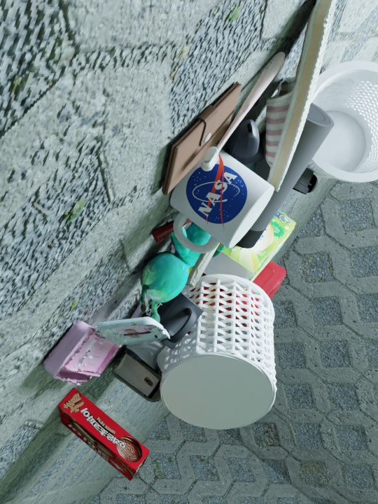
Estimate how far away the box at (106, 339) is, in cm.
84.6
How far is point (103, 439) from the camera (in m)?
1.014
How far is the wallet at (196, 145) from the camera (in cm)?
69.4
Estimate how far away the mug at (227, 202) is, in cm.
77.8
